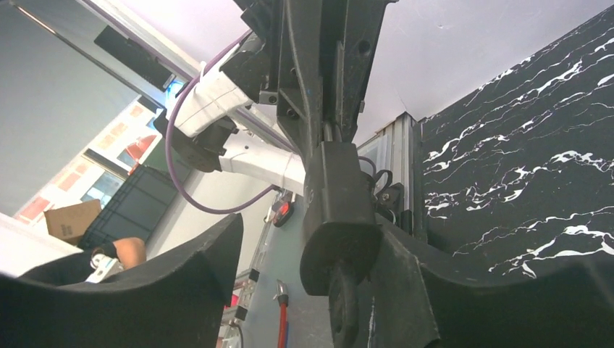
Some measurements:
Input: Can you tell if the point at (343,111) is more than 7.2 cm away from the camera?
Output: Yes.
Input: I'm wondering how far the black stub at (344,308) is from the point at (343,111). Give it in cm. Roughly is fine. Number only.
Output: 11
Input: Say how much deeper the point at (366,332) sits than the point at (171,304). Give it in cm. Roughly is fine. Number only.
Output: 41
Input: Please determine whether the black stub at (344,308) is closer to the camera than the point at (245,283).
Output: Yes.
